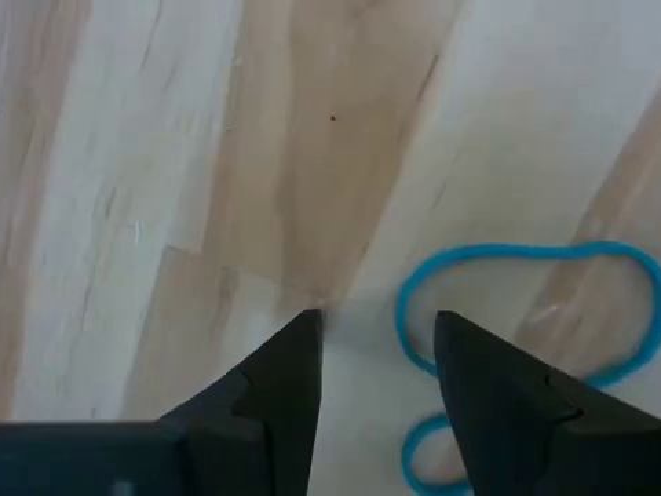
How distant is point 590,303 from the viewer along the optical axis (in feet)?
0.359

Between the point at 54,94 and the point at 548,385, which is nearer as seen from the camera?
the point at 548,385

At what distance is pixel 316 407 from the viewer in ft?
0.295

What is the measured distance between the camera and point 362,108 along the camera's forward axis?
92 mm

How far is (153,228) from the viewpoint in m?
0.101

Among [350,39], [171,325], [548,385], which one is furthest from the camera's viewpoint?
[171,325]

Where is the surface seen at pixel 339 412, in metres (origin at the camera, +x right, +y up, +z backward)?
(0.002, -0.044, -0.120)

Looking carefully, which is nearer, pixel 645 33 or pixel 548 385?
pixel 548 385

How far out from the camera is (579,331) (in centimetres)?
11.2

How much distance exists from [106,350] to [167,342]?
0.051ft

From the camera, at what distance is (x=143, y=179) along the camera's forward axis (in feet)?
0.318

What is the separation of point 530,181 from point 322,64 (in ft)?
0.170

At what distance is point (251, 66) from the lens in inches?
3.53

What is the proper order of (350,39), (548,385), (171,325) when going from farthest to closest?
(171,325)
(350,39)
(548,385)

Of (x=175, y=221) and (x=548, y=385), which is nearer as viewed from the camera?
(x=548, y=385)

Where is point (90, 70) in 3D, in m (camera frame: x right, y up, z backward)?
(-0.048, 0.035, -0.089)

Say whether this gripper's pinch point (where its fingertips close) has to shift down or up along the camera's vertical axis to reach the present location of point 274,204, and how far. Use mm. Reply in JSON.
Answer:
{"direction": "up", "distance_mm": 30}

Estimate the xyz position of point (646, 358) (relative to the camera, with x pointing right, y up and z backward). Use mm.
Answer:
(83, -29, -113)

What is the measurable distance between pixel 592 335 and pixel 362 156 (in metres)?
0.076

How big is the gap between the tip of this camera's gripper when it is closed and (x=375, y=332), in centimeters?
0.2

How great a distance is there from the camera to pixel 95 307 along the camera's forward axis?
0.352ft

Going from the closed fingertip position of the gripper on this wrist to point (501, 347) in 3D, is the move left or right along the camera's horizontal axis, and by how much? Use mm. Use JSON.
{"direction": "right", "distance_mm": 20}

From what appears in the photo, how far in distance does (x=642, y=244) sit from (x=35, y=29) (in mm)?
139

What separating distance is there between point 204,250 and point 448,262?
5.7 cm

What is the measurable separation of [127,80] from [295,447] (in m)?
0.077

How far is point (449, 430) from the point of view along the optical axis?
0.396 feet

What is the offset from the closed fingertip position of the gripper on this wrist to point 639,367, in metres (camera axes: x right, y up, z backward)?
(0.069, -0.011, -0.005)
